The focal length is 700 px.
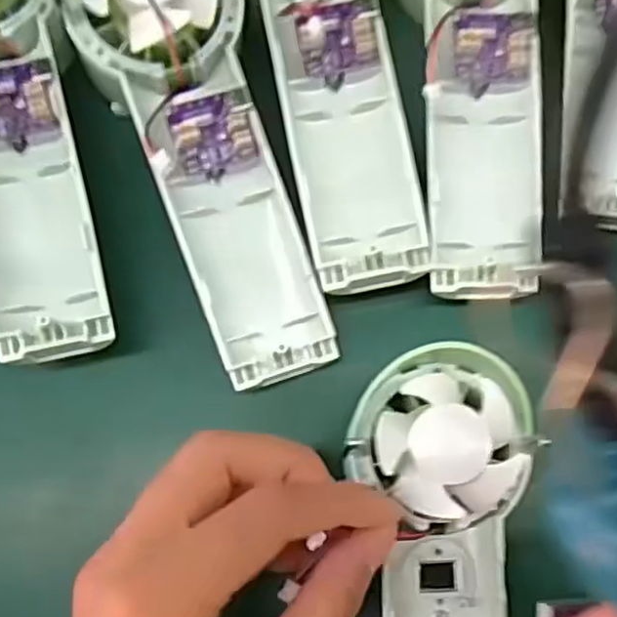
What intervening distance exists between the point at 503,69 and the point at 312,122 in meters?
0.075

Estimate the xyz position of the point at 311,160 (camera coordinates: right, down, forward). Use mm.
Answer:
(3, -55, 284)

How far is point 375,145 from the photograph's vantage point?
289 millimetres

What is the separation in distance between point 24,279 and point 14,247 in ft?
0.040

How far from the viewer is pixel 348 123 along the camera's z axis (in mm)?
289

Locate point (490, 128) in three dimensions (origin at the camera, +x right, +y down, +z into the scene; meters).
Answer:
(0.072, -0.068, 0.283)

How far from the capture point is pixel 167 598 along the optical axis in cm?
16.8

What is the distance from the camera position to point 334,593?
0.200m

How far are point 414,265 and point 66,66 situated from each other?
148 millimetres

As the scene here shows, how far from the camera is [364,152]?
0.288m

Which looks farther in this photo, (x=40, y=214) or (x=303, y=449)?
(x=40, y=214)

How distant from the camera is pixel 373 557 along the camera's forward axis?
0.696 ft

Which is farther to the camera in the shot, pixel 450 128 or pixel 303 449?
pixel 450 128

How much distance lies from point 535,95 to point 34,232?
0.194 m

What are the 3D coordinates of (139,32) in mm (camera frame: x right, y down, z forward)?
(-57, -93, 270)

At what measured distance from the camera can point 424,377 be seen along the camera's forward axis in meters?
0.242

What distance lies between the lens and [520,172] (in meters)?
0.277

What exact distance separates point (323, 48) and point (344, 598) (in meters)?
0.198

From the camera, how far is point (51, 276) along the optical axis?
277 mm

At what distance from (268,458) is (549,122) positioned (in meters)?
0.166
